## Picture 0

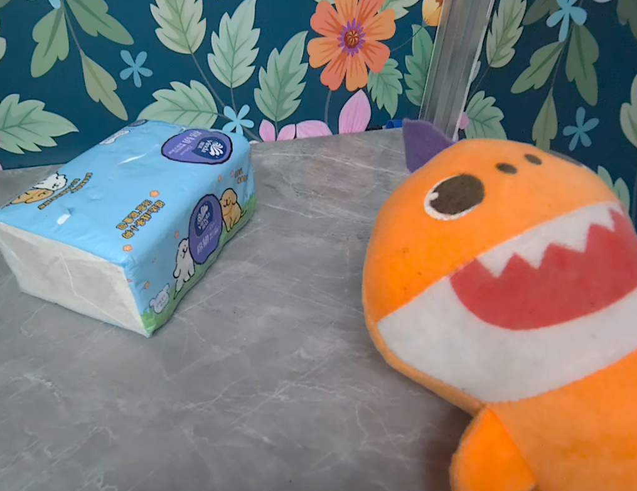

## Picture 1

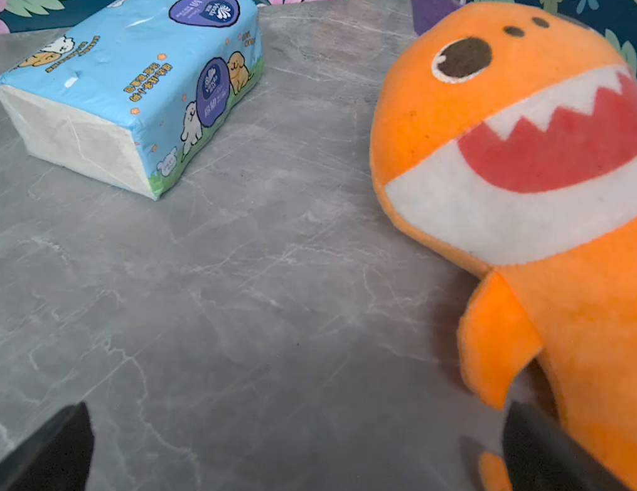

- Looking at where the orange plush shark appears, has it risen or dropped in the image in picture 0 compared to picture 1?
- Dropped
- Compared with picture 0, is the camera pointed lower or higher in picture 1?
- Lower
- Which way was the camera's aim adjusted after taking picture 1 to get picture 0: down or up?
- Up
